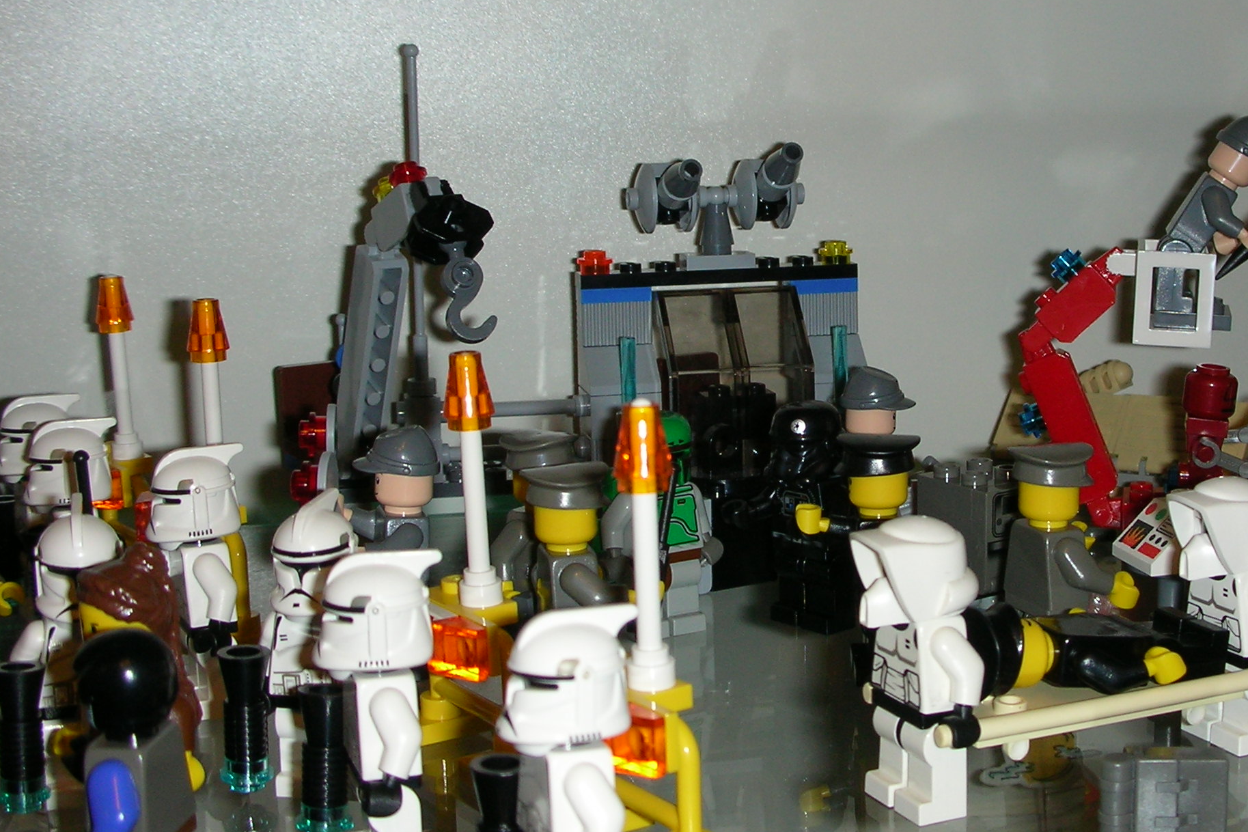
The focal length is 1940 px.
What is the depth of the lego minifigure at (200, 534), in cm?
34.3
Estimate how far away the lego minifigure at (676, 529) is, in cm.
36.8
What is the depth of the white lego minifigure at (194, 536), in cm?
34.3
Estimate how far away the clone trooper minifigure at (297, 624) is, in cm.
28.9
